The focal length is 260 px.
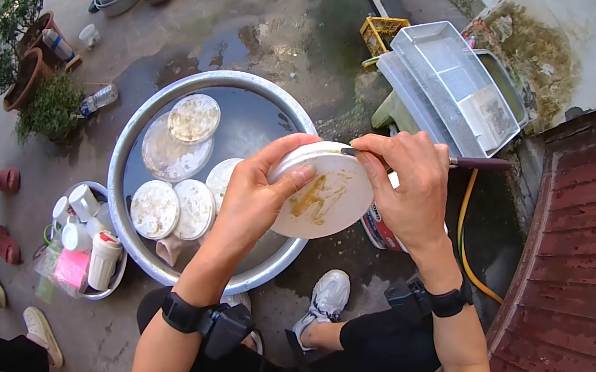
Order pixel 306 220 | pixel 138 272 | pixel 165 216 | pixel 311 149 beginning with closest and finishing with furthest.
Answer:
pixel 311 149 → pixel 306 220 → pixel 165 216 → pixel 138 272

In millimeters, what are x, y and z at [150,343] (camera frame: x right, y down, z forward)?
(-159, 162, 207)

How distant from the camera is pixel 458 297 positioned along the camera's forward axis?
228 mm

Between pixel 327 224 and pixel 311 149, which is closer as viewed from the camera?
pixel 311 149

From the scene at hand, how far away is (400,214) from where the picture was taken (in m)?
0.235

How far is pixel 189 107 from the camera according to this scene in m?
0.640

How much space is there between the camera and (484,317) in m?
0.718

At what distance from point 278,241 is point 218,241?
0.409 m

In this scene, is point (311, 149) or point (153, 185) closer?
point (311, 149)

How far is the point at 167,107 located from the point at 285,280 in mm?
580

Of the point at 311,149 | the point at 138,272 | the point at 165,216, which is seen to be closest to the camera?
the point at 311,149

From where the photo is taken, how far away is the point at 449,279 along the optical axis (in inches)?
9.22

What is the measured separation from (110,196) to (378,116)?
773 millimetres

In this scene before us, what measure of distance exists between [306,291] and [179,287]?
1.767ft

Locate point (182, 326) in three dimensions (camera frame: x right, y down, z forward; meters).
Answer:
(-0.115, 0.134, 0.213)

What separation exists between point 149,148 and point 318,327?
0.624 meters

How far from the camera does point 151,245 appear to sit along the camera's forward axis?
576 millimetres

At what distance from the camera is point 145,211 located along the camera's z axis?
583 mm

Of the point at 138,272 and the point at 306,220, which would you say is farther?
the point at 138,272

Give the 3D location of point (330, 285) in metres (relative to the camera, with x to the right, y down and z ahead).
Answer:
(0.085, 0.264, 0.660)

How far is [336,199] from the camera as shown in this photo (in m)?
0.312

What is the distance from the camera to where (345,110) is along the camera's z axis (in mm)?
808

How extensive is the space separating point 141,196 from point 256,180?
19.66 inches
